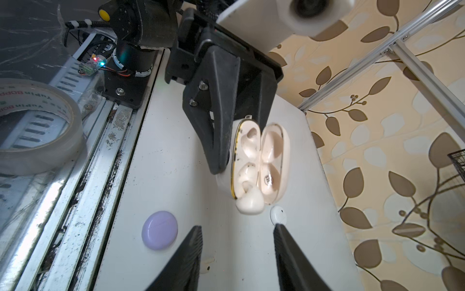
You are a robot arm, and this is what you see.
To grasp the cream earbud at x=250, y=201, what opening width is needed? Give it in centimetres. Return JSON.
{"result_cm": 1.8}
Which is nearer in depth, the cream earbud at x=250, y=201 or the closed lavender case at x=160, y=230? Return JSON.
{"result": "cream earbud"}
